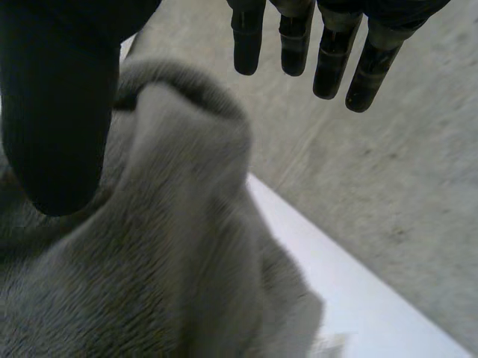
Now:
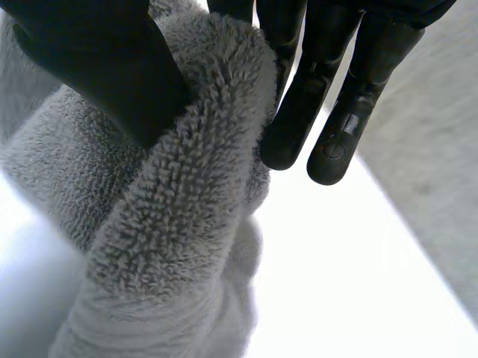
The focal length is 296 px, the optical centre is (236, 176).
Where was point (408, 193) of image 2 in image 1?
[388, 241]
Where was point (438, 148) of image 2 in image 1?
[402, 174]
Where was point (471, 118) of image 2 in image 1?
[424, 128]
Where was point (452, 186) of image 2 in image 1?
[438, 216]
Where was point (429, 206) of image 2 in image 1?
[423, 251]
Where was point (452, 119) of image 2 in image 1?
[403, 136]
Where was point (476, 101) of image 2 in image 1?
[420, 109]
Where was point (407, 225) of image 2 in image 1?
[405, 286]
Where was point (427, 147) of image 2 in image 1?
[388, 176]
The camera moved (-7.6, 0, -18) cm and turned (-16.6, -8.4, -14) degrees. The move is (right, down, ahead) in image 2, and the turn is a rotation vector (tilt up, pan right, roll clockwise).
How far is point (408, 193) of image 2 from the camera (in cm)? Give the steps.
Same point in image 1: (388, 241)
Lens distortion: small
With the camera's turn undone = (388, 241) rotated by (16.6, 8.4, 14) degrees = (428, 198)
Shift in x = 428 - 408 = 20 px
Pixels from centre = 428 - 236 = 192 px
Depth = (focal length * move right - pixels from centre * move ahead) / shift = (296 * (-7.6) - 192 * (-18)) / 20 = (-2249.6 - (-3456)) / 20 = 1206.4 / 20 = 60.3 cm
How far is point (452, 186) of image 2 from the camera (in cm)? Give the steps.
Same point in image 1: (438, 216)
Lens distortion: small
With the camera's turn undone = (438, 216) rotated by (16.6, 8.4, 14) degrees = (496, 188)
Shift in x = 496 - 452 = 44 px
Pixels from centre = 496 - 236 = 260 px
Depth = (focal length * move right - pixels from centre * move ahead) / shift = (296 * (-7.6) - 260 * (-18)) / 44 = (-2249.6 - (-4680)) / 44 = 2430.4 / 44 = 55.2 cm
